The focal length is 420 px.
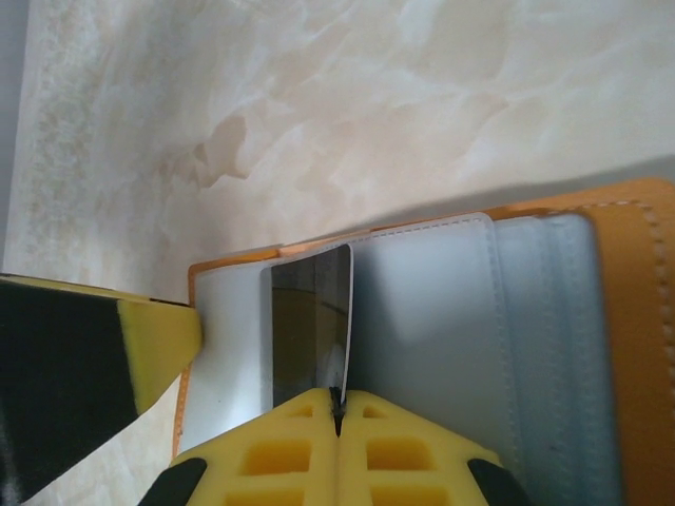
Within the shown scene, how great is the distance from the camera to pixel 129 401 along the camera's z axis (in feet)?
0.400

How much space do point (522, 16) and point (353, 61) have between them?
0.156 feet

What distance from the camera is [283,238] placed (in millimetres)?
135

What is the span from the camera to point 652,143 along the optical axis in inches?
2.71

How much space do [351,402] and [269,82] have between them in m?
0.114

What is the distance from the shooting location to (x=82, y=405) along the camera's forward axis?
0.376ft

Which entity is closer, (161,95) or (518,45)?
(518,45)

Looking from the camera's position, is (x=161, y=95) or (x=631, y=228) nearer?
(x=631, y=228)

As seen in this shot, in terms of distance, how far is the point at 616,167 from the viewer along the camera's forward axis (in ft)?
0.236

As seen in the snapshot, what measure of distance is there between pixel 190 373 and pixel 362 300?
9.5cm

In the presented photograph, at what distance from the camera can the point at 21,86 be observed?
1.725 ft

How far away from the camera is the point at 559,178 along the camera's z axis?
7.8cm

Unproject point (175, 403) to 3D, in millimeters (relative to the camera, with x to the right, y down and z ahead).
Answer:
(-70, 63, 178)

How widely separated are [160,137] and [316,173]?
4.84 inches

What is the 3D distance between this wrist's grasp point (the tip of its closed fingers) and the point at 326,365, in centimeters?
1.7

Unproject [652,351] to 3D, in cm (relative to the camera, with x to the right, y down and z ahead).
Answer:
(4.9, 1.5, 6.4)

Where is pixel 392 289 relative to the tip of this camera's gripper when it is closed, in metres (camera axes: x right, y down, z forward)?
(0.012, -0.028, 0.005)

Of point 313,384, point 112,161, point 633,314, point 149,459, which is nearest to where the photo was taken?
point 633,314

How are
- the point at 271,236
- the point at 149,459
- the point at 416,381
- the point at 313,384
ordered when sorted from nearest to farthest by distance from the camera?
the point at 416,381
the point at 313,384
the point at 271,236
the point at 149,459

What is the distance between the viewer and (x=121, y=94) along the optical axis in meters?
0.255

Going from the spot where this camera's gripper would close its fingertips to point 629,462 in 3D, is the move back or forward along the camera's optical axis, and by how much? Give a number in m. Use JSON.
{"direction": "back", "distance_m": 0.028}

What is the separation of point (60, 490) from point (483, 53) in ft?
1.175

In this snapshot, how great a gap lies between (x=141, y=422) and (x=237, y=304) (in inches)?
4.12

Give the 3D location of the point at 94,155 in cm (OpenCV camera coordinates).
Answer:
(-16.9, -7.1, 28.5)

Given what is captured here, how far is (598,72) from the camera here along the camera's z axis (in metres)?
0.075

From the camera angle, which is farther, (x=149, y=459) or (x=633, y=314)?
(x=149, y=459)

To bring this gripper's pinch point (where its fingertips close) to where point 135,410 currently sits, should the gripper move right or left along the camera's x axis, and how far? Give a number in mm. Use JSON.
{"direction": "left", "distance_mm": 61}
